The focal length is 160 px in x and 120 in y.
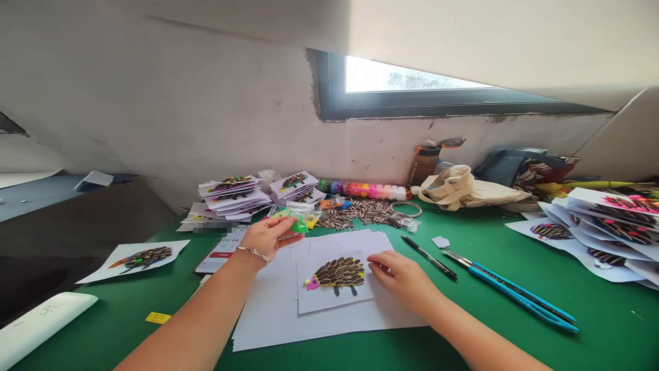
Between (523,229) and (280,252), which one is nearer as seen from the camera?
(280,252)

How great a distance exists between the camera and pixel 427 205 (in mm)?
521

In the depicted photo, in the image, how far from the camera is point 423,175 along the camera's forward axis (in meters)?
0.56

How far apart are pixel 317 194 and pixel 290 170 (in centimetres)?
16.7

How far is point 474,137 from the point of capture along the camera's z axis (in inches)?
20.72

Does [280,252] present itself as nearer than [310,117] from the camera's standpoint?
Yes

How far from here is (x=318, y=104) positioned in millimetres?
470

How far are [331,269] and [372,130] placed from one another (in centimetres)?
52.2

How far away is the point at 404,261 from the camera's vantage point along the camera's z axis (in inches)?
10.56

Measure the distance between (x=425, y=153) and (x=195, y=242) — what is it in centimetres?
90.5

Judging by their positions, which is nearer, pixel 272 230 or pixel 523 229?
pixel 272 230

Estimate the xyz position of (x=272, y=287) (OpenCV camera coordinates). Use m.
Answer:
(-0.104, 0.251, 0.298)

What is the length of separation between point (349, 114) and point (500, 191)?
52.1 cm

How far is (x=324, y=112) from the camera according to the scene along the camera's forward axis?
0.49 m

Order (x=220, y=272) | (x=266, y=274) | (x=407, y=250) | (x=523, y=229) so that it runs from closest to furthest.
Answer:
(x=220, y=272)
(x=266, y=274)
(x=407, y=250)
(x=523, y=229)

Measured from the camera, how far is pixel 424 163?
0.54 m

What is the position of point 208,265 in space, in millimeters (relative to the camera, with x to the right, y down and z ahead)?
(-248, 219, 330)

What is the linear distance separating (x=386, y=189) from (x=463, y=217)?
24.0 centimetres

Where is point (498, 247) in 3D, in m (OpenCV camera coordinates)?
(0.390, 0.186, 0.363)

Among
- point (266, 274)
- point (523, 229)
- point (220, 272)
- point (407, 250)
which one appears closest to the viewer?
point (220, 272)

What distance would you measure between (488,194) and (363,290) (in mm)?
465

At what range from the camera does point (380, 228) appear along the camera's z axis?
0.44 metres

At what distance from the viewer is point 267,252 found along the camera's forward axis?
257 mm
